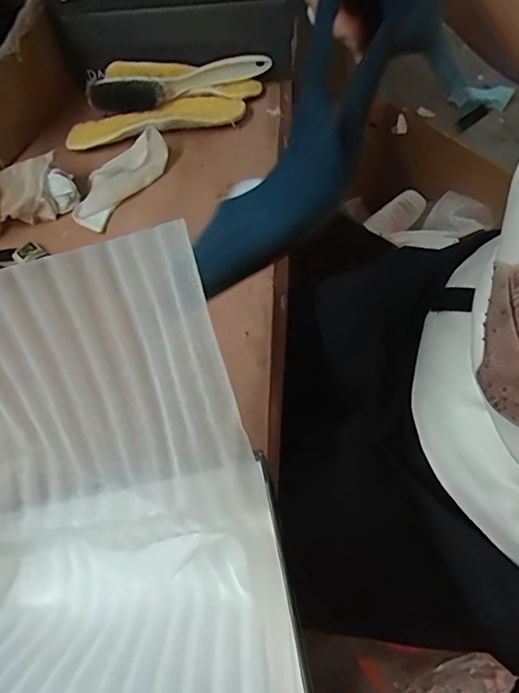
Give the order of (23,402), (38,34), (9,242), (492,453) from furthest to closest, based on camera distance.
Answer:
(38,34) → (9,242) → (492,453) → (23,402)

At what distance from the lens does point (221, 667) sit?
22.1cm

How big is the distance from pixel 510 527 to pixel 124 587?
0.868 ft

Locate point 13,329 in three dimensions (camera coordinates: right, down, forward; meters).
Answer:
(-0.120, -0.008, 0.230)

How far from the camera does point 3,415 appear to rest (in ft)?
0.834

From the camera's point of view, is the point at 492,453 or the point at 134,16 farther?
the point at 134,16

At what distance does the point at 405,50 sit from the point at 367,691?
99.1 cm

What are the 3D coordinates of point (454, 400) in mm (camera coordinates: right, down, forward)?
(151, 41, 365)

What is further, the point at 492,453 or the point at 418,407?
the point at 418,407

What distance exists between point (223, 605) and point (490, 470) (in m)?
0.210

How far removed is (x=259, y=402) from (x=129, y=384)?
0.163m

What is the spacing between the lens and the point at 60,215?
533 millimetres

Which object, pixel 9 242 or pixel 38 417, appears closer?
pixel 38 417

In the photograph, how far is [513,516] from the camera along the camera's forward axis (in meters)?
0.330

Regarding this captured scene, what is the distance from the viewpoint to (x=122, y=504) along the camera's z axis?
10.02 inches

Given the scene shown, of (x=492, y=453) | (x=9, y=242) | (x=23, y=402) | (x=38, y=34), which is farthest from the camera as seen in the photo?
(x=38, y=34)

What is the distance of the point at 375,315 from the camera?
18.42 inches

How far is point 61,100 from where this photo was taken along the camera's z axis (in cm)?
64.5

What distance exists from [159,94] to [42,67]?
0.142m

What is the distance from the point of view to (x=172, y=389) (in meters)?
0.240

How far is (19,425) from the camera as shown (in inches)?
10.08

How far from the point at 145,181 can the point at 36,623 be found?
44.2 centimetres

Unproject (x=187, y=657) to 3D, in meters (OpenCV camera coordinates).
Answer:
(-0.035, 0.152, 0.230)
